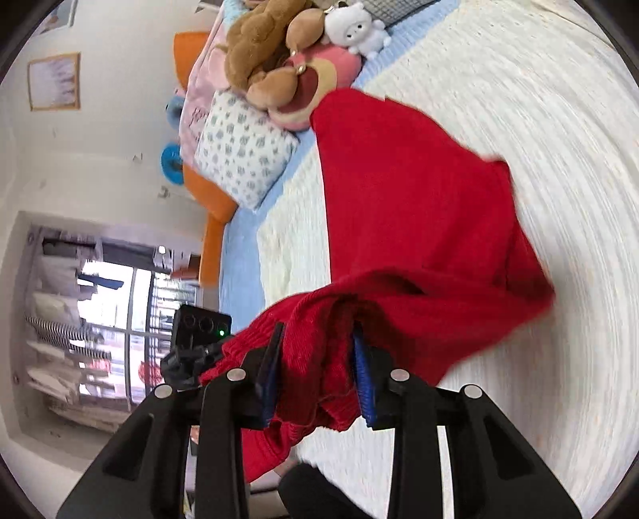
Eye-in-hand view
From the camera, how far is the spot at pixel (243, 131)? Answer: Roughly 714 millimeters
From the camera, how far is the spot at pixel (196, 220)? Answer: Roughly 1599 millimeters
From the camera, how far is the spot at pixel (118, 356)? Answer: Roughly 2094 millimeters
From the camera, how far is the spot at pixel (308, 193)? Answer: Roughly 589 millimeters
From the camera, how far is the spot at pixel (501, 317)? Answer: Roughly 149 millimeters
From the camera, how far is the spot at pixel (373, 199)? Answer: Roughly 333 millimeters
